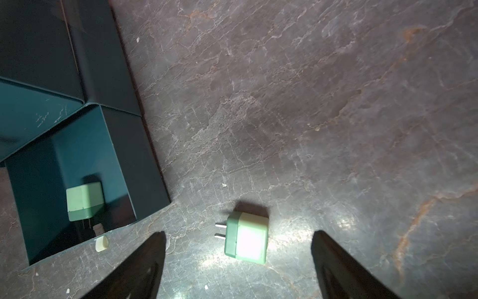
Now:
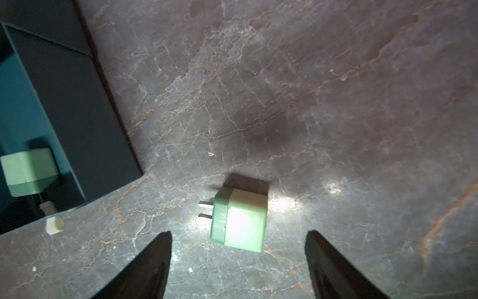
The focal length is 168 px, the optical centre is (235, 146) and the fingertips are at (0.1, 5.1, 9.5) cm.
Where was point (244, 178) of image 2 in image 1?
[250, 203]
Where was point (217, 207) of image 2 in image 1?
[229, 226]
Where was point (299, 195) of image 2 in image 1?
[293, 217]
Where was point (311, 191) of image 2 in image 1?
[302, 214]
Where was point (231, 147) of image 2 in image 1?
[239, 180]
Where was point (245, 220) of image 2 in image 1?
[251, 236]
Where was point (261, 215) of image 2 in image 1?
[264, 231]
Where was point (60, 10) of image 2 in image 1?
[126, 89]
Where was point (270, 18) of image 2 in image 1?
[264, 91]
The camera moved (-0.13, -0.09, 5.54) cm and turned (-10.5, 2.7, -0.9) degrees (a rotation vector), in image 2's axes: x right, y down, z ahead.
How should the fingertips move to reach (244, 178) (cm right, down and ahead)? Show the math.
In image 1: (250, 203)
Lens distortion: small
With the camera's turn undone = (250, 203) rotated by (10.5, -2.7, 0.9) degrees = (241, 170)
Parallax in y = 170 - 178 = -8 px, too small to triangulate
Estimated depth ≈ 16.0 cm
Right of the camera ≈ 0.8 cm
Down from the camera ≈ 2.8 cm
From the fingertips = (right, down, depth) - fingertips = (0.8, 2.8, 16.0) - (0.1, 5.1, 9.5) = (0.7, -2.3, 6.5) cm
Is that point where the fingertips would close? no
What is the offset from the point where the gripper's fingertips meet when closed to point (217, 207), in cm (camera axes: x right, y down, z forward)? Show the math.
In image 1: (229, 226)
Lens distortion: small, but non-square pixels can throw off triangulation
Estimated depth ≈ 14.0 cm
Right of the camera ≈ -1.5 cm
Down from the camera ≈ 4.8 cm
From the fingertips = (right, down, depth) - fingertips = (-1.5, 4.8, 14.0) - (0.1, 5.1, 9.5) = (-1.6, -0.3, 4.5) cm
Is that point where the fingertips would close? no
